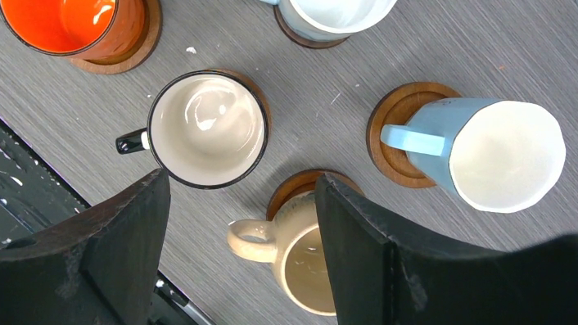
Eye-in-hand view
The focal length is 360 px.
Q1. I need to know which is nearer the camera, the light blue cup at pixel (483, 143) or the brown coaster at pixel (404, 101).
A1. the light blue cup

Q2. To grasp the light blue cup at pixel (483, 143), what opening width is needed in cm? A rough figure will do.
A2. 8 centimetres

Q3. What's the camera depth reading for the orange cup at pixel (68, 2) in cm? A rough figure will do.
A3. 33 centimetres

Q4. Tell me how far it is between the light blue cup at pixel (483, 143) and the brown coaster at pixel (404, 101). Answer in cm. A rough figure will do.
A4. 10 centimetres

